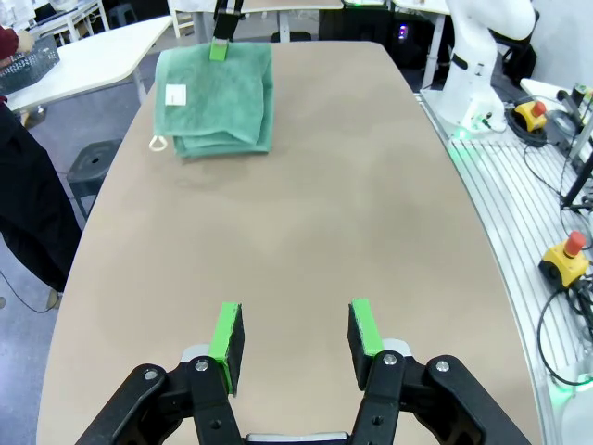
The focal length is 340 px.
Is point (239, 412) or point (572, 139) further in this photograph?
point (572, 139)

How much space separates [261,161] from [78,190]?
1.15 metres

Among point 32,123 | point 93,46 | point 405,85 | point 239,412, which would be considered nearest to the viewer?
point 239,412

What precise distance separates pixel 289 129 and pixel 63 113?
2.94m

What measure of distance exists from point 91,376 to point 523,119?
1151mm

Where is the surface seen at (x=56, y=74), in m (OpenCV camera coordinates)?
(-0.854, -0.550, 0.897)

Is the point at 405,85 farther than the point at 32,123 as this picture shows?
No

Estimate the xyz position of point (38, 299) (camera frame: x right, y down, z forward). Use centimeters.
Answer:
(-131.1, 36.6, 133.3)

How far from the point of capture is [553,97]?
870mm

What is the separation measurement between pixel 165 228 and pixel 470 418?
44.6 centimetres

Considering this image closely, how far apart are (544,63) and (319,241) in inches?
118.26

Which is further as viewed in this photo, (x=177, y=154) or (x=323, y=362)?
(x=177, y=154)

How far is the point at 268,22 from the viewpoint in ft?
10.58

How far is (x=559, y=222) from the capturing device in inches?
24.11

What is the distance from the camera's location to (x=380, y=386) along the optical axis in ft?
0.30

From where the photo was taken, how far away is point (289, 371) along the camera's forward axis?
1.088 feet

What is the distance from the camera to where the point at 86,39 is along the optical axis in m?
1.12

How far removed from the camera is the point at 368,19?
1731 mm

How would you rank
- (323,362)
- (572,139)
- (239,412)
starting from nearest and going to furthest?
1. (239,412)
2. (323,362)
3. (572,139)

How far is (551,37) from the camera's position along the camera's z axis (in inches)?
72.52

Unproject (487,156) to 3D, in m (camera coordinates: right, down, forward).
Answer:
(0.486, -0.181, 0.741)

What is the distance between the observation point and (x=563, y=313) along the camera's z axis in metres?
0.48

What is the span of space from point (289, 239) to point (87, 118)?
8.870ft
